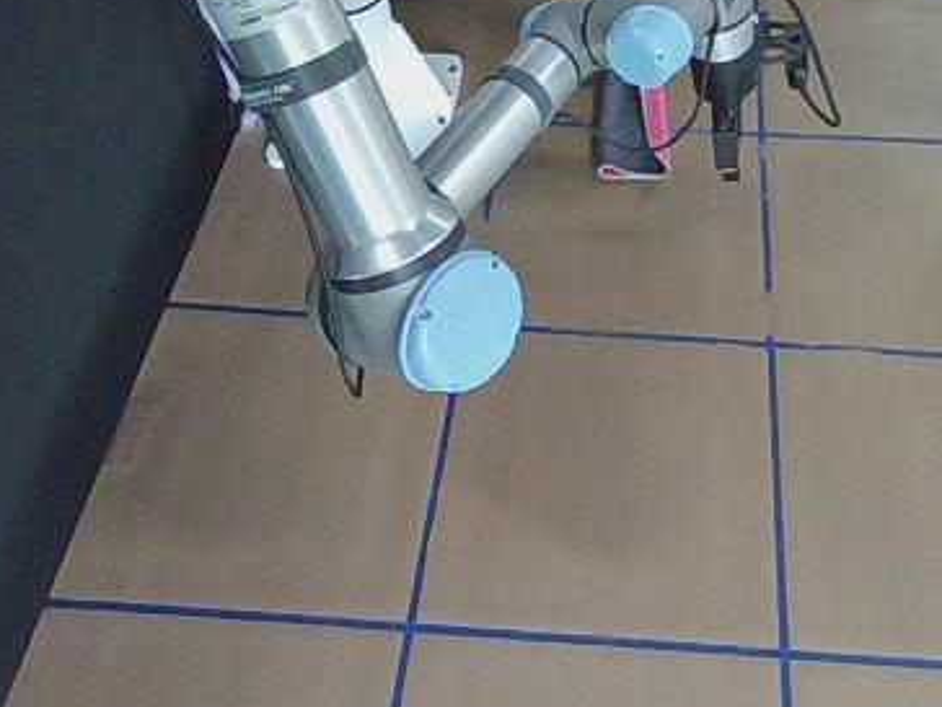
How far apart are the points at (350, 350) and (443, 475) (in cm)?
34.6
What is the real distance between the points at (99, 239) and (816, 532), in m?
0.985
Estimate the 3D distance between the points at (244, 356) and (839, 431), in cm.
75.6
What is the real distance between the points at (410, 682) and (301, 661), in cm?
11.9
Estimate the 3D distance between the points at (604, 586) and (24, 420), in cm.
70.9
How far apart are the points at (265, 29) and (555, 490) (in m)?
0.631
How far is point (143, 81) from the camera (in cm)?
132.9
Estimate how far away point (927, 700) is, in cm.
97.9
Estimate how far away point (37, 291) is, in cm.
112.8
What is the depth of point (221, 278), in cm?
129.8
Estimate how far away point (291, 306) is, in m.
1.274
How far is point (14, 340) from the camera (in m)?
1.083
